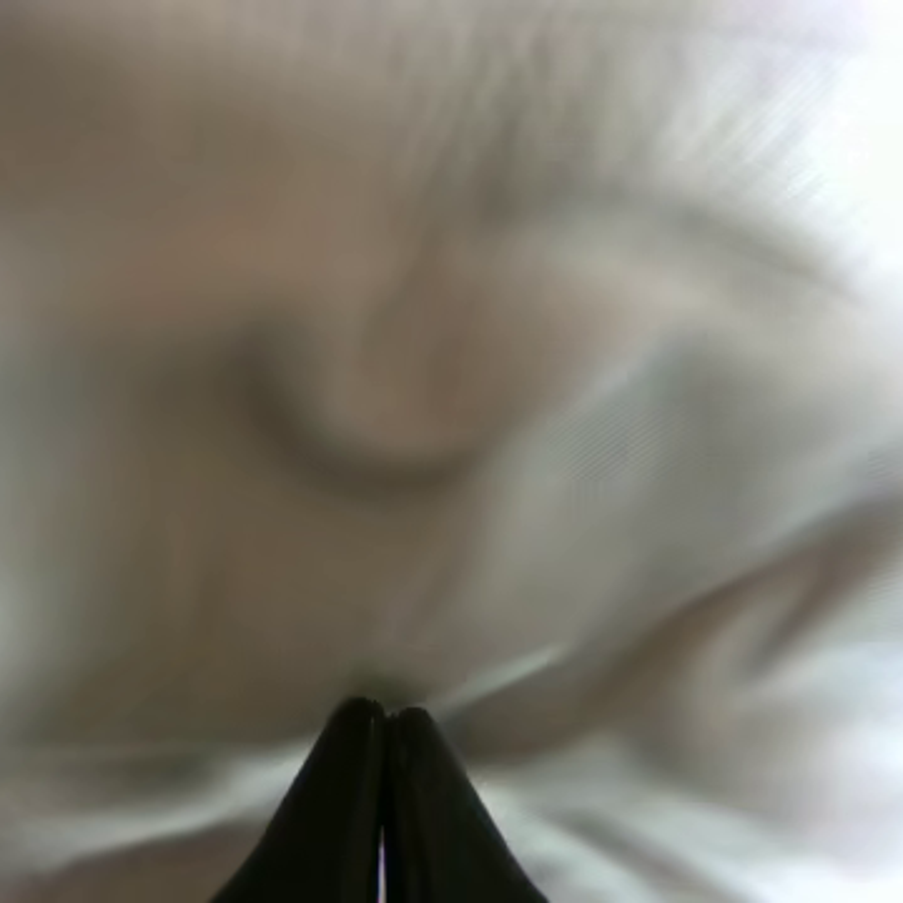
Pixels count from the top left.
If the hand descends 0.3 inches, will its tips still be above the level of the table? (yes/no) Yes
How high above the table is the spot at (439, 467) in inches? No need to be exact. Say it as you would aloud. Zero inches
